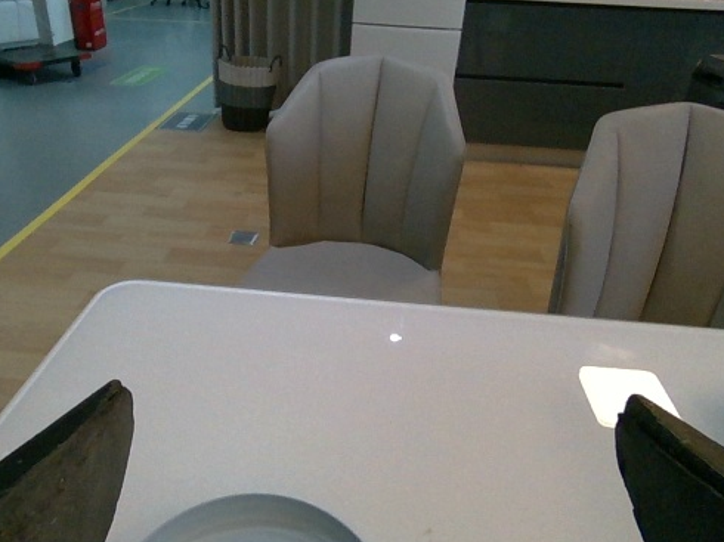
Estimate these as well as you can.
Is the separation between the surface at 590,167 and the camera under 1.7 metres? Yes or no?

Yes

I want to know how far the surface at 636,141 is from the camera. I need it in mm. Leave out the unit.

1106

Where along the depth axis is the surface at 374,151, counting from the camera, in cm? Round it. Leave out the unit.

126

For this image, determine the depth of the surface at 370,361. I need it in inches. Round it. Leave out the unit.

27

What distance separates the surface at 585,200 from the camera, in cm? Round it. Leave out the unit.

111

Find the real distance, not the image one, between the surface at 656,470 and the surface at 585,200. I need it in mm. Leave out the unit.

1095

